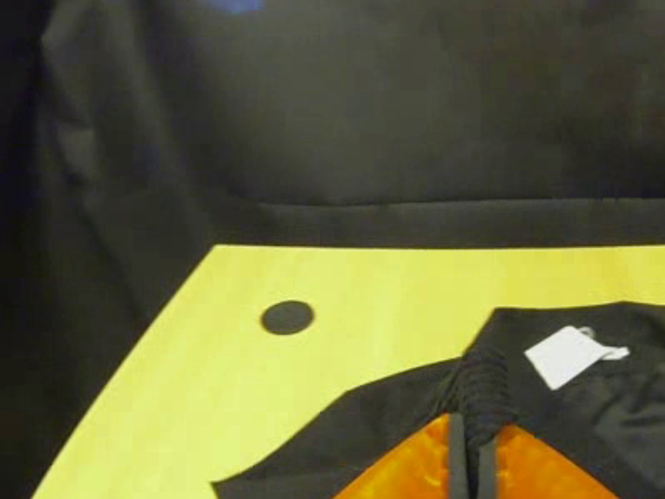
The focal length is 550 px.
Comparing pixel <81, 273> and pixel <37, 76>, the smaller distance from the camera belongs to pixel <37, 76>.
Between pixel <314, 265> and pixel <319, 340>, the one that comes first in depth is pixel <319, 340>.
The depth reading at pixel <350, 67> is 668 millimetres.
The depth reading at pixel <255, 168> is 799 millimetres.
